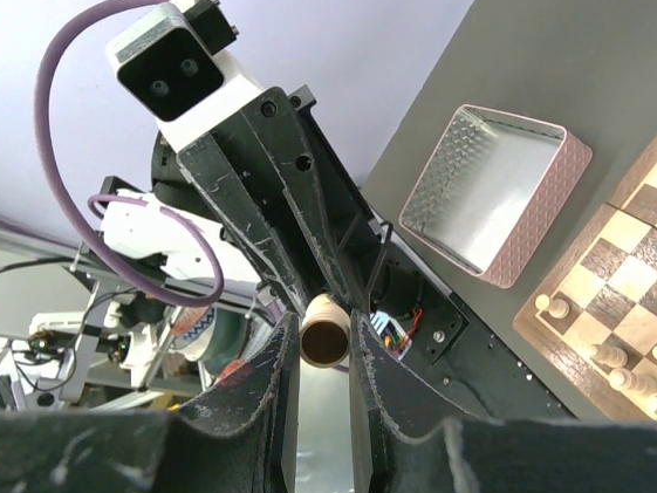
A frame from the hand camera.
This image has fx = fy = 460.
Which of these is closer to the viewer: pixel x=346, y=275 or pixel x=510, y=267?
Answer: Pixel x=346, y=275.
How far back from the lens is pixel x=244, y=109 (cm)?
Answer: ~22.2 centimeters.
Can you tell how far pixel x=180, y=9 is from the camera (cm)?
Answer: ~22.2 centimeters.
Please give distance of pixel x=419, y=385 from pixel x=244, y=109. Report lengths in cm.
Answer: ~17.3 centimeters.
I need the depth offset of pixel x=416, y=283 relative to pixel x=419, y=385, please. Report lengths in cm.
Answer: ~49.0 centimeters.
Distance of pixel x=556, y=76 from camera < 100 centimeters? Answer yes or no.
Answer: Yes.
